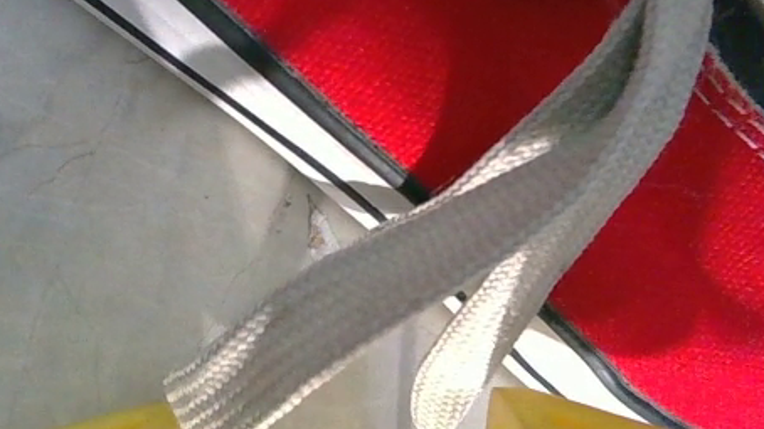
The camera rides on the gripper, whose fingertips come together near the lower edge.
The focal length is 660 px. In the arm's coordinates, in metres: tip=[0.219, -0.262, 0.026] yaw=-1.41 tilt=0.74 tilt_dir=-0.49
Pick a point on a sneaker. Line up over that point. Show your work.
Sneaker: at (480, 56)
Spot straight below the gripper: (307, 409)
Offset right in the image ≈ 0.002 m
Offset up in the image ≈ 0.046 m
Image right, in the arm's axes = (cos(yaw), sin(yaw)) = (cos(-1.41), sin(-1.41)) = (0.160, -0.987)
Image up, in the arm's axes = (-sin(yaw), cos(yaw)) = (0.987, 0.160)
Move = offset right * image right + offset up * image up = 0.002 * (0.160, -0.987) + 0.046 * (0.987, 0.160) = (0.046, 0.005) m
Goal = tip + move = (0.219, -0.262) + (0.046, 0.005) = (0.265, -0.257) m
Distance to move = sqrt(0.046^2 + 0.005^2) = 0.046 m
Lined up to begin with (within 0.02 m)? 0.046 >= 0.02, so no
